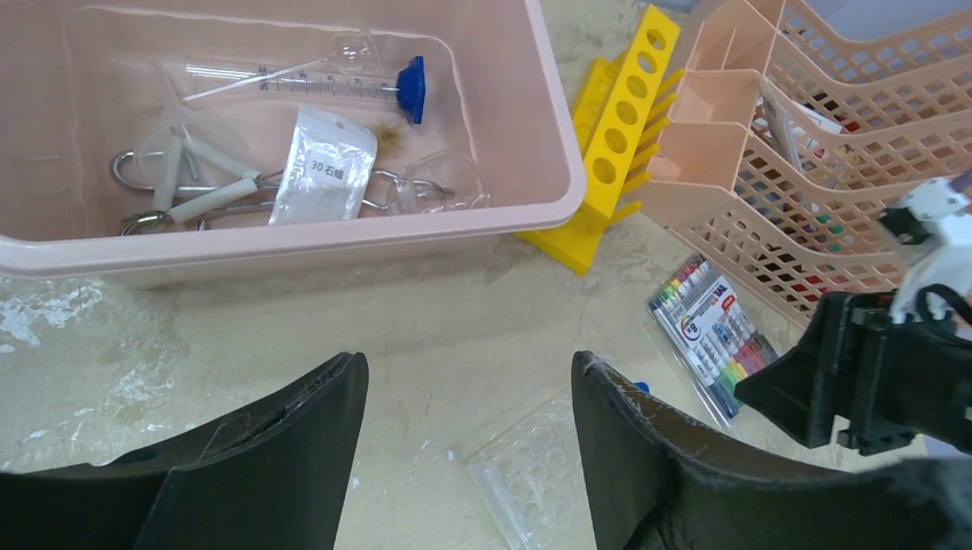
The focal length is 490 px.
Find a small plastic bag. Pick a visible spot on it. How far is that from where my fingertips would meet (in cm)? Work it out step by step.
Where the fingertips would meet: at (467, 363), depth ≈ 14.8 cm
Small plastic bag: at (332, 146), depth ≈ 35.1 cm
Forward = object depth − fingertip depth = 35.1 − 14.8 = 20.3 cm
Right of the fingertips ≈ -10.7 cm
Down from the fingertips ≈ -12.1 cm
Total distance = √(forward² + right² + down²) = √(20.3² + (-10.7)² + (-12.1)²) = 25.9 cm
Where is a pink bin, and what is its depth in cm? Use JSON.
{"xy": [79, 45], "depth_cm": 30.4}
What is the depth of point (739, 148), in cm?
46.1
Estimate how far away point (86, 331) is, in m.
0.30
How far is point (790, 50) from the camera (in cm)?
54.2
